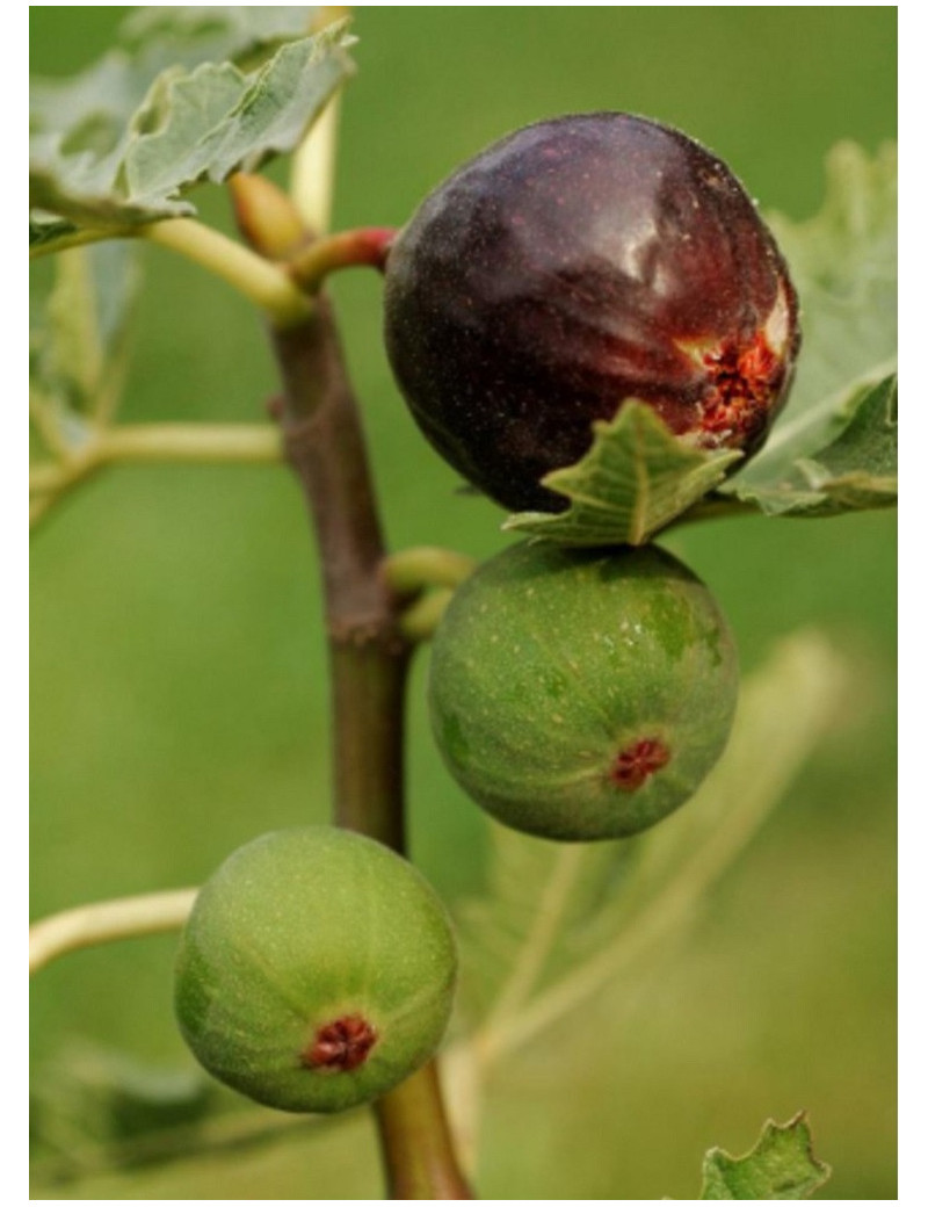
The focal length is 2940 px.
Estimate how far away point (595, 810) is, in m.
0.33
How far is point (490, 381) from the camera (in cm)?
31.7
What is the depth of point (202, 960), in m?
0.32
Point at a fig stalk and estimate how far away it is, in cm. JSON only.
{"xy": [362, 677], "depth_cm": 35.6}
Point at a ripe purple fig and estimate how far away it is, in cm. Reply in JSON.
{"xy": [588, 302], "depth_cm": 31.3}
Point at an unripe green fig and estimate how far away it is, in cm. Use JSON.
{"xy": [580, 687], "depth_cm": 32.6}
